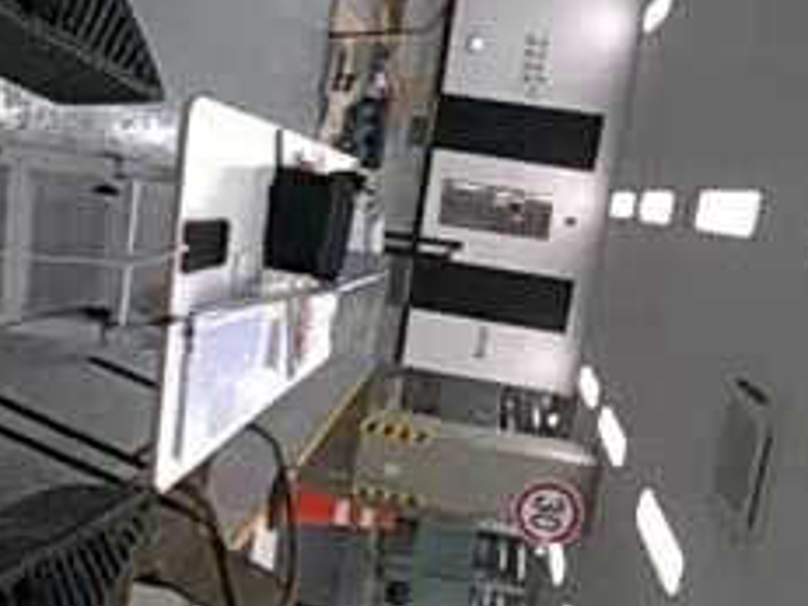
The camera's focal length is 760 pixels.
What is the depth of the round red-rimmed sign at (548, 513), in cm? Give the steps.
Real span ≈ 46.9 cm
Opposite edges: (515, 513), (582, 513)
Span in pixels = 582 - 515 = 67 px
Distance from the camera = focal length · real span / span in pixels = 760 · 46.9 / 67 = 532.0 cm
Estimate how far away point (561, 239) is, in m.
9.016
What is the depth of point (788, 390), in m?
3.691
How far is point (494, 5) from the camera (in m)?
8.661
